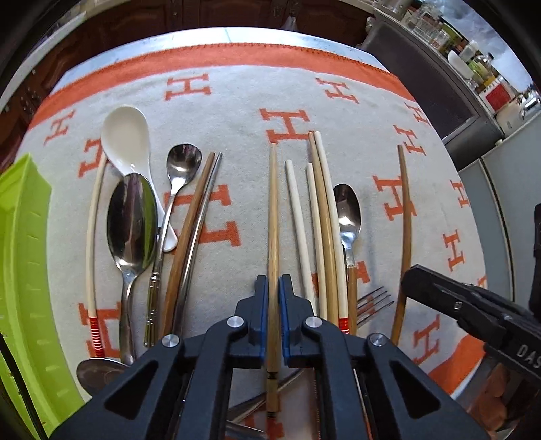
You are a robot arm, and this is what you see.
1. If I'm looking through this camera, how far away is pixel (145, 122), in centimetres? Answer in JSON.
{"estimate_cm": 13}
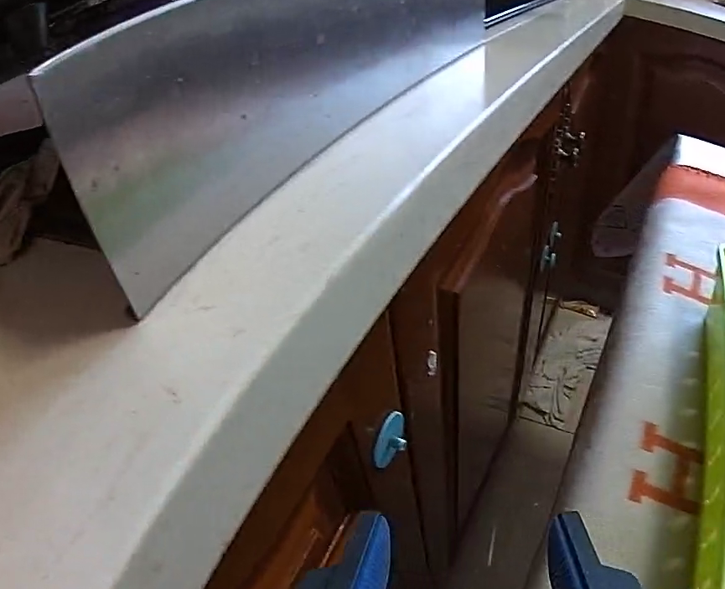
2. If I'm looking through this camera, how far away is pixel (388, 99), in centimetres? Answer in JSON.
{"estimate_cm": 28}
